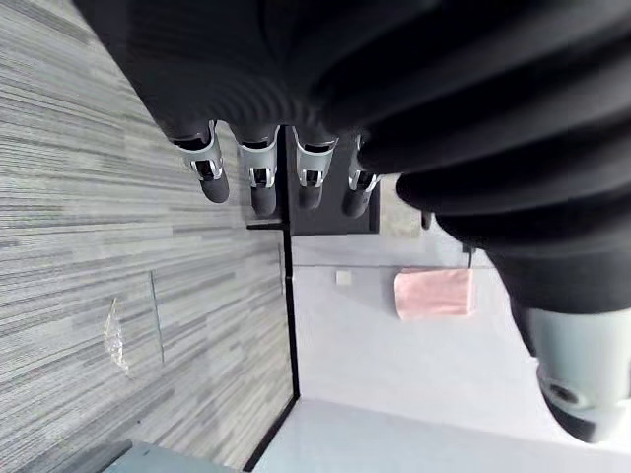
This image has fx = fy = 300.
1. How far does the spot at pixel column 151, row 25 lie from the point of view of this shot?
around 2.3 inches
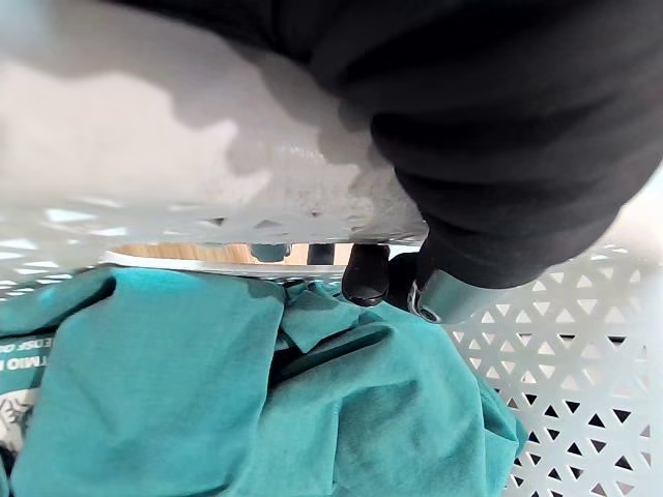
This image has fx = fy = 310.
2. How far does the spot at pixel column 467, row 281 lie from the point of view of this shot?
around 3.3 inches
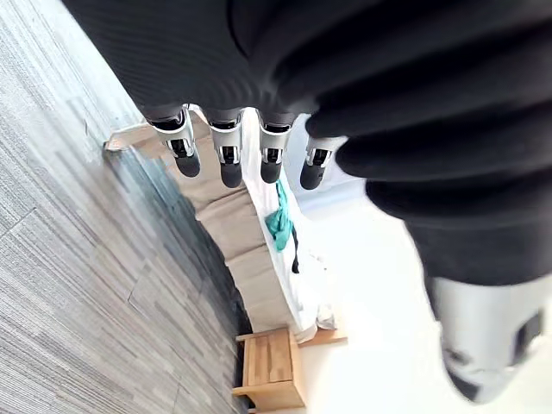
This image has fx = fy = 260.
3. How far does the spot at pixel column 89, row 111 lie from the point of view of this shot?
around 43.4 inches
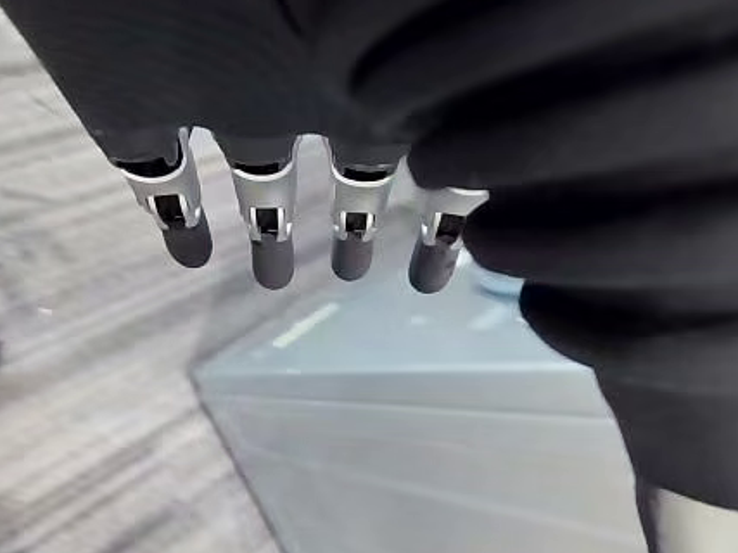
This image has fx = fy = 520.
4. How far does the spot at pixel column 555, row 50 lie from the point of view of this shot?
around 2.9 inches
